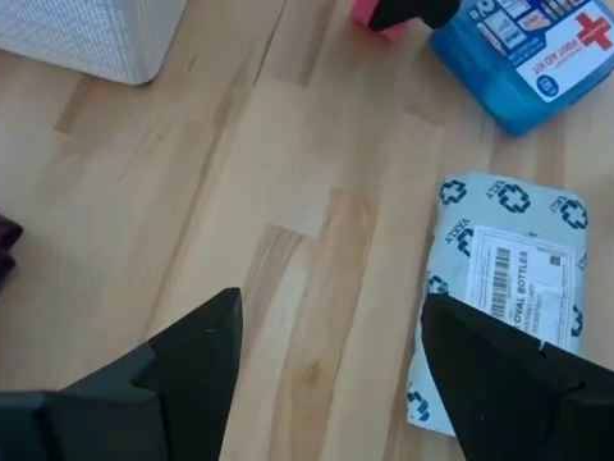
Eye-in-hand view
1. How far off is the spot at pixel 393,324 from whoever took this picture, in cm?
36.5cm.
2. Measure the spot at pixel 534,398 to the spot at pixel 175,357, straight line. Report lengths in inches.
2.2in.
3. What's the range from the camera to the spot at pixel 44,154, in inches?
12.9in.
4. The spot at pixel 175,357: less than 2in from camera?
No.
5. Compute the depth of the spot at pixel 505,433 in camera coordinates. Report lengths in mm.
71mm.
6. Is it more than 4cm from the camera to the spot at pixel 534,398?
Yes.
